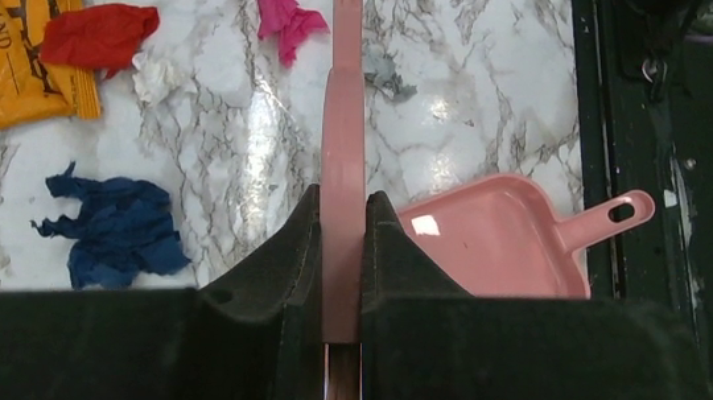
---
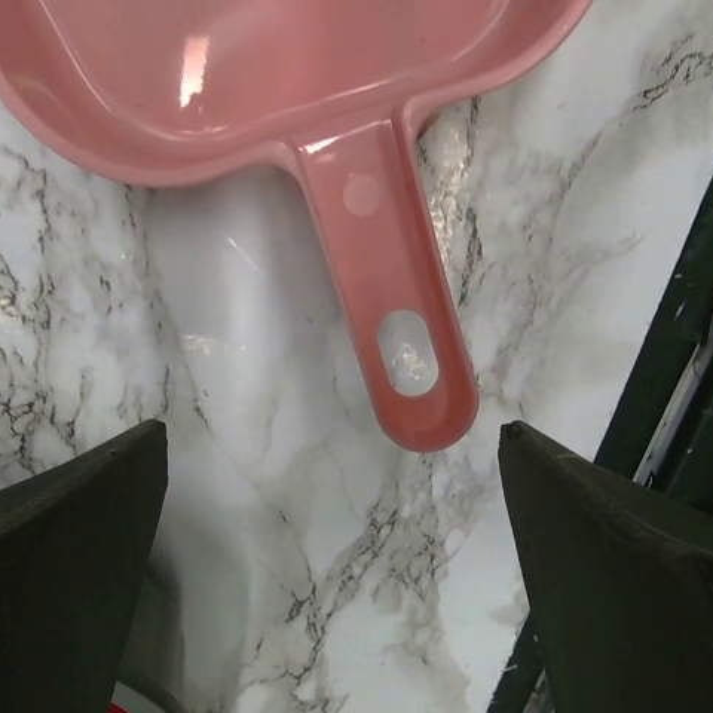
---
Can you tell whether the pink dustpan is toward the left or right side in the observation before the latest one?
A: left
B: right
B
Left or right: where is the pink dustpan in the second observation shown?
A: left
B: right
A
